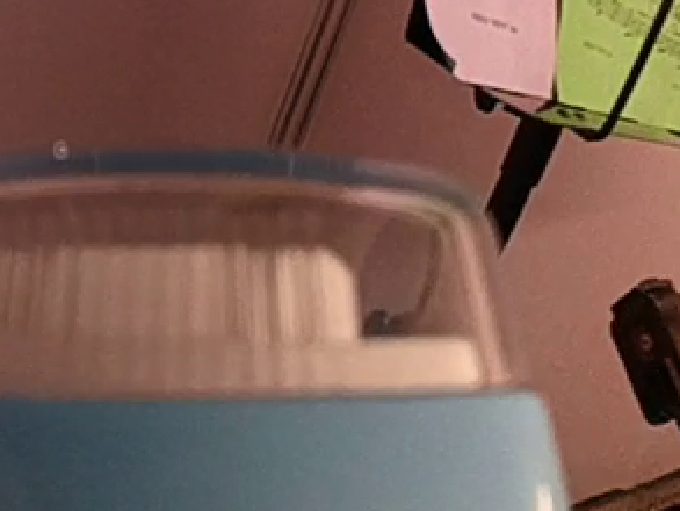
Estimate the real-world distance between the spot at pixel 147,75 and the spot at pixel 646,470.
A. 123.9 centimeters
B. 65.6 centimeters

B. 65.6 centimeters

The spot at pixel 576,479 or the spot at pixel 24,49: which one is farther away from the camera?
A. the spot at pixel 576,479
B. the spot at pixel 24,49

A. the spot at pixel 576,479

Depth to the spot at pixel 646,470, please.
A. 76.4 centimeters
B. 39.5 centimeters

A. 76.4 centimeters

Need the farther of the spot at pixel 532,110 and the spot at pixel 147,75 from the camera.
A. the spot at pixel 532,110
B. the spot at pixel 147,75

B. the spot at pixel 147,75

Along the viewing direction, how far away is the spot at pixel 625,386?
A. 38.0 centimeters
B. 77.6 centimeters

B. 77.6 centimeters

